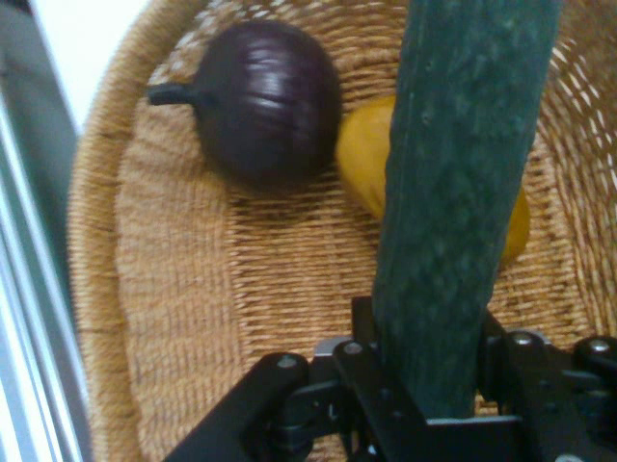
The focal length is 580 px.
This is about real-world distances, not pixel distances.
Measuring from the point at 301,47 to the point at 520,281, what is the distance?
0.143 meters

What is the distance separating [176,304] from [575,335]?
19.3 centimetres

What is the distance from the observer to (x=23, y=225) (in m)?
0.378

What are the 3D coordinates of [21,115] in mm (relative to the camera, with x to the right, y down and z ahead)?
(-190, -76, 389)

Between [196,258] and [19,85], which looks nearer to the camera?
[196,258]

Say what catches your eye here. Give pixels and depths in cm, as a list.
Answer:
- onion (260, 101): 24.9 cm
- fruit (362, 158): 24.2 cm
- cucumber (459, 192): 12.8 cm

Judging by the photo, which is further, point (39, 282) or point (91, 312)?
point (39, 282)

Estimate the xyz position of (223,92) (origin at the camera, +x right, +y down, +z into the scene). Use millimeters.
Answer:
(-37, -60, 254)

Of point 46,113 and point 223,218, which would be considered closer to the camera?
point 223,218

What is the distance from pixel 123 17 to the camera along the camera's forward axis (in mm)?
362

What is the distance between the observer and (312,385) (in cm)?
13.2

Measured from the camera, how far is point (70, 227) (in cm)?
28.4

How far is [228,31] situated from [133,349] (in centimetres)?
16.1

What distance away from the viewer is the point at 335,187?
0.999 ft

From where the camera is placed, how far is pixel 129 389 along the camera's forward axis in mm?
285

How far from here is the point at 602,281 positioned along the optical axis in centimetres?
25.0

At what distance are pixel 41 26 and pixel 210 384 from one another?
0.263 metres

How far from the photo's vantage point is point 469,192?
0.128 m
